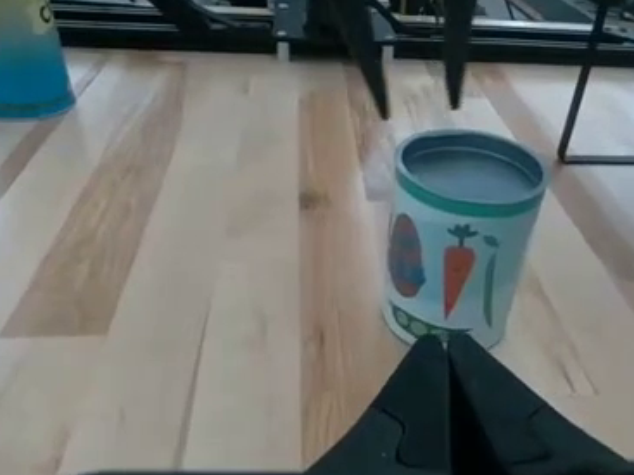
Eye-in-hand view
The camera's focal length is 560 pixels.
estimated depth of point [311, 73] = 54.4 centimetres
point [228, 351] or point [71, 244] nearer camera = point [228, 351]
lens-to-point [297, 178] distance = 38.2 centimetres
depth of point [47, 330] = 26.9 centimetres
